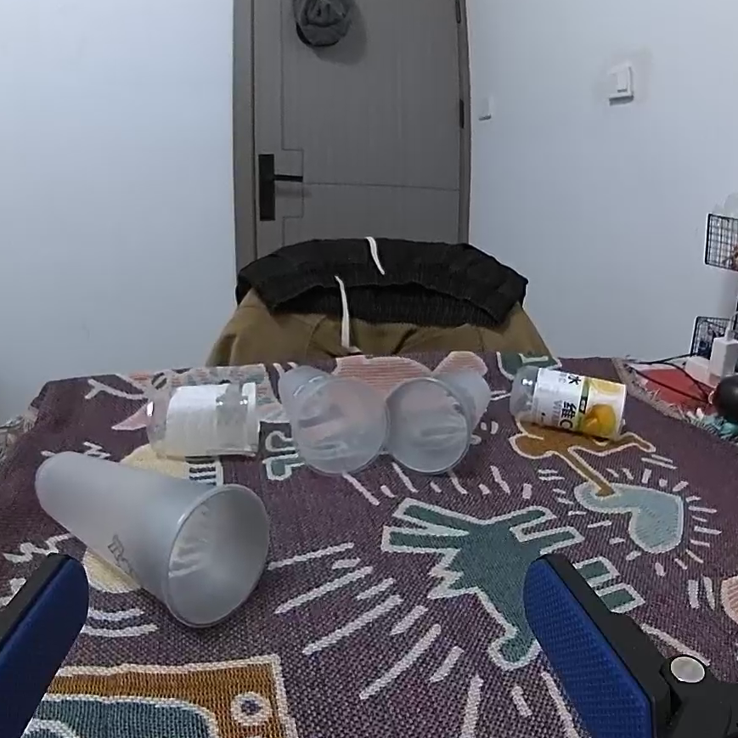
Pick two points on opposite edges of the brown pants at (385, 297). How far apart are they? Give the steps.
Physical size ≈ 48.0 cm
Edge pixels: (236, 303), (526, 292)
Size in pixels = sqrt((526 - 236)^2 + (303 - 292)^2) = 290 px
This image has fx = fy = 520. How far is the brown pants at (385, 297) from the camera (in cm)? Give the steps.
Depth = focal length * physical size / size in pixels = 520 * 48.0 / 290 = 86.1 cm
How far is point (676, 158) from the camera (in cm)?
85.3
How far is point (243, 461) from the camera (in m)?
0.486
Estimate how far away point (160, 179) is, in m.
1.619
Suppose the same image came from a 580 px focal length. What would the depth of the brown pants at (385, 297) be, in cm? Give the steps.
Depth = focal length * physical size / size in pixels = 580 * 48.0 / 290 = 96.0 cm
